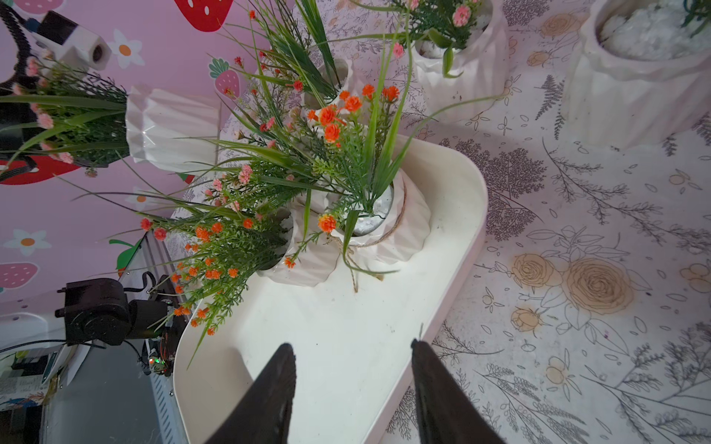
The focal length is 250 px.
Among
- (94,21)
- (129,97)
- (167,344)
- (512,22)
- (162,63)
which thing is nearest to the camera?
(129,97)

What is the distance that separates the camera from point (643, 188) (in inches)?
7.68

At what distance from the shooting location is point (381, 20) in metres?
0.430

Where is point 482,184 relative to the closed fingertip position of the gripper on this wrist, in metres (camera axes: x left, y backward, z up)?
(-0.096, -0.089, 0.073)

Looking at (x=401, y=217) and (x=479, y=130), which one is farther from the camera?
(x=479, y=130)

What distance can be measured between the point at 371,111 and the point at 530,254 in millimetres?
182

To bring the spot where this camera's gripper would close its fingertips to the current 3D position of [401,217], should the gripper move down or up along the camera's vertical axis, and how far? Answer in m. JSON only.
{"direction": "up", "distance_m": 0.051}

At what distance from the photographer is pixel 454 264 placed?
24.6cm

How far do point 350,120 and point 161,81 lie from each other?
658 mm

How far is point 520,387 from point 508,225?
0.414 feet

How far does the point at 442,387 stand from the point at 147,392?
612 millimetres

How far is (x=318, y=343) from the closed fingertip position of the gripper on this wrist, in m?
0.231

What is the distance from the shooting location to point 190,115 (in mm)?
253

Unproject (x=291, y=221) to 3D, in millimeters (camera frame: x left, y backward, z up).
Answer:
(69, -288, -3)

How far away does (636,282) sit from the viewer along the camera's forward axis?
182 mm

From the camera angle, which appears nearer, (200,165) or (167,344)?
(200,165)

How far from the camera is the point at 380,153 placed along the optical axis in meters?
0.162

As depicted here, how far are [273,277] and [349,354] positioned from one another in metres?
0.116

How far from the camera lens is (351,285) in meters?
0.302

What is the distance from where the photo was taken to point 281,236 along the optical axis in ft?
0.936

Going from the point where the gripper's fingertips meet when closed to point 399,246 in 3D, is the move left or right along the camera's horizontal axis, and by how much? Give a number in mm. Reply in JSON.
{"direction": "right", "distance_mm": 46}

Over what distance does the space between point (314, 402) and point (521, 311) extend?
0.233 m

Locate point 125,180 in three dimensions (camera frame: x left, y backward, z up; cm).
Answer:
(54.9, -60.6, 8.6)

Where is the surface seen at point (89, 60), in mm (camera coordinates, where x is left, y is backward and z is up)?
(246, -234, 138)

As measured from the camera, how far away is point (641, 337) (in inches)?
6.80

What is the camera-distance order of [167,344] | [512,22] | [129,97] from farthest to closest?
1. [167,344]
2. [512,22]
3. [129,97]

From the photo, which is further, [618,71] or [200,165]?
[200,165]
